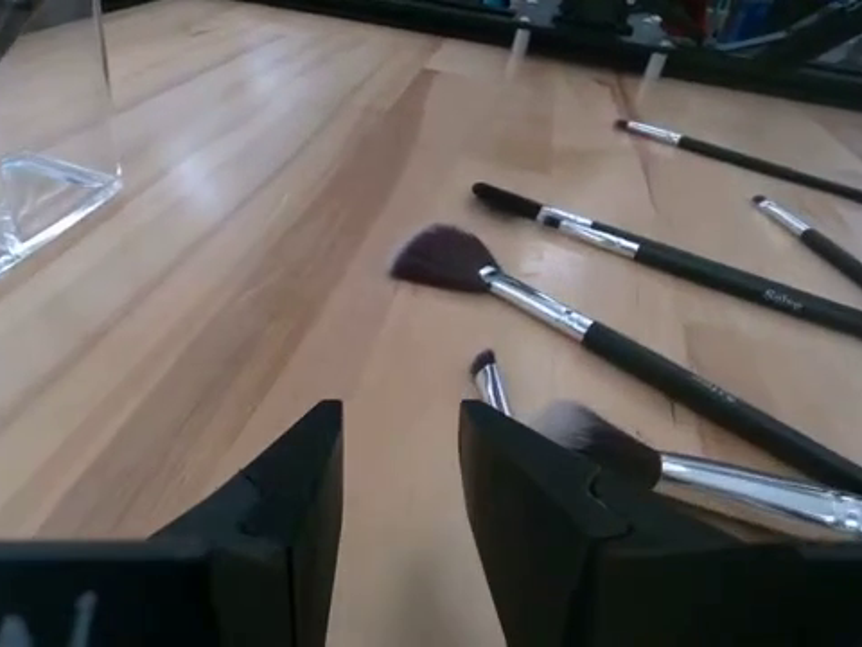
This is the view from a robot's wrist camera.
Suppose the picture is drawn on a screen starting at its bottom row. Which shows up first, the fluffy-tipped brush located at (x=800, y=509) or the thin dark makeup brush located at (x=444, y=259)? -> the fluffy-tipped brush
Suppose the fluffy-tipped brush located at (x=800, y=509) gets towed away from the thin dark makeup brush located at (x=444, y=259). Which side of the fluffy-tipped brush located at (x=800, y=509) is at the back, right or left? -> left
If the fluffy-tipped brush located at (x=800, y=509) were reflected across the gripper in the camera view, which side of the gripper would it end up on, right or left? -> left
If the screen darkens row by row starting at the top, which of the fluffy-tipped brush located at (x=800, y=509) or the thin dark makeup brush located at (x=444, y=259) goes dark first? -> the thin dark makeup brush
